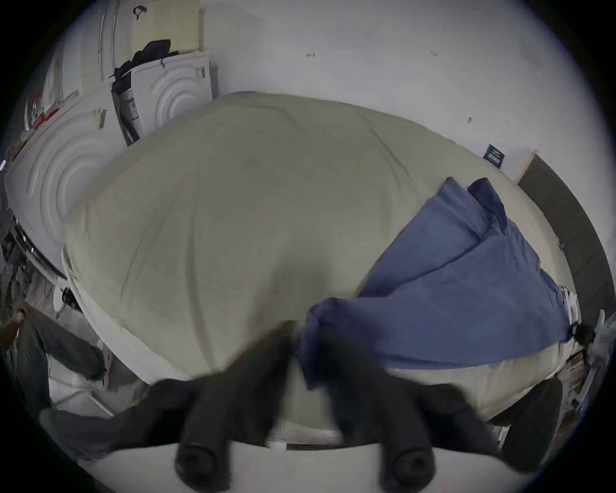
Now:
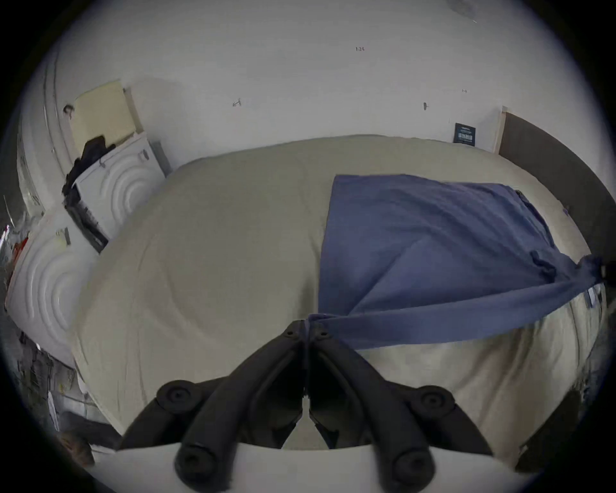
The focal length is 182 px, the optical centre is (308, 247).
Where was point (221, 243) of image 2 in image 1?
[309, 140]
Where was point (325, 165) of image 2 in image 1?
[386, 127]
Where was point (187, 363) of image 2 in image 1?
[278, 208]
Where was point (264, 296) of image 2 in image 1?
[360, 177]
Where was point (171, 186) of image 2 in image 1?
[227, 102]
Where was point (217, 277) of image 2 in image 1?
[311, 157]
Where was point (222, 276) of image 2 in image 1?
[316, 157]
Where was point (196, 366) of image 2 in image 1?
[292, 210]
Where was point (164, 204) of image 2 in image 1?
[223, 111]
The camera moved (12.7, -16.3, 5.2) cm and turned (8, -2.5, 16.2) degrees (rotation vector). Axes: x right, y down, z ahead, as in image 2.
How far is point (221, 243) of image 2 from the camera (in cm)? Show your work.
Match in image 1: (309, 140)
Lens distortion: too large to triangulate
Depth by eye: about 32.1 cm
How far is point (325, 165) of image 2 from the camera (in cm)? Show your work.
Match in image 1: (386, 127)
Lens distortion: too large to triangulate
Depth by eye: about 50.0 cm
